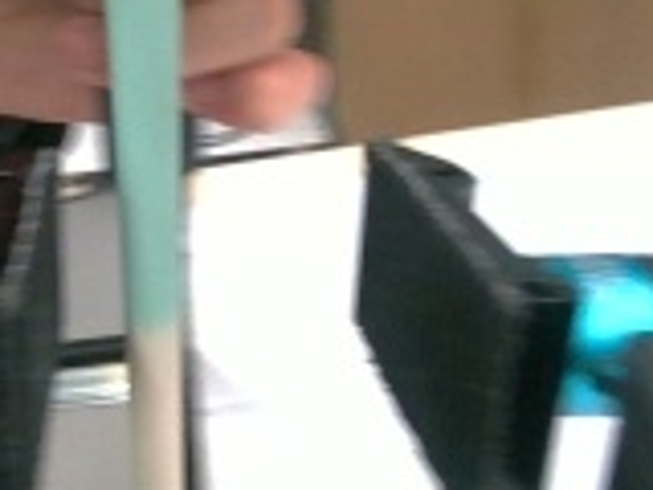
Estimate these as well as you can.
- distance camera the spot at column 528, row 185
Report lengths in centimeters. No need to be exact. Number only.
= 54
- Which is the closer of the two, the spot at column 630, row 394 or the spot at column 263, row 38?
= spot at column 630, row 394
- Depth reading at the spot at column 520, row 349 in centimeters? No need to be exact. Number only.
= 8
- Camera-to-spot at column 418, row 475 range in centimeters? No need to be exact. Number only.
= 33
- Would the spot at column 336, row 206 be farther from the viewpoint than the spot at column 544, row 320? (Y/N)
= Y.
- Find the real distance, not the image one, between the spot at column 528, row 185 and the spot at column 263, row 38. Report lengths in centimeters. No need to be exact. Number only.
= 37
